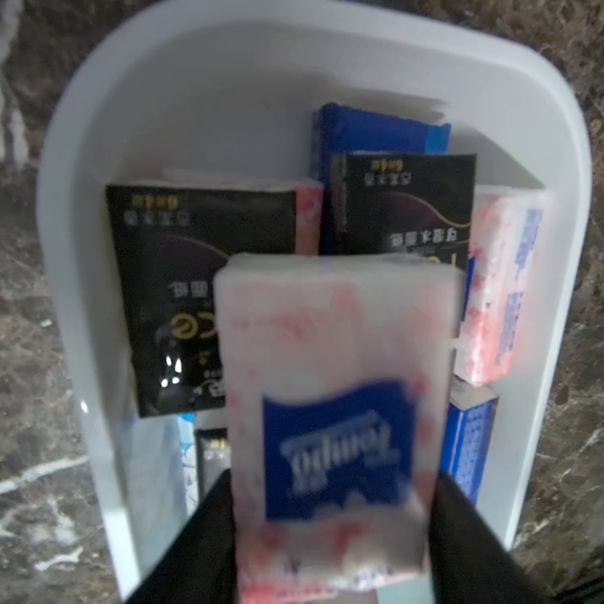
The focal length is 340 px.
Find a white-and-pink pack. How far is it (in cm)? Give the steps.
Location: (337, 330)
Opposite edges: (228, 428), (443, 428)
Apparent span = 443 - 228 = 215 px
Real span ≈ 4.6 cm
Depth = focal length · real span / apparent span = 340 · 4.6 / 215 = 7.3 cm
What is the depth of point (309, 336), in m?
0.069
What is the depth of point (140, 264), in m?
0.085
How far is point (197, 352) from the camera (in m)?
0.095
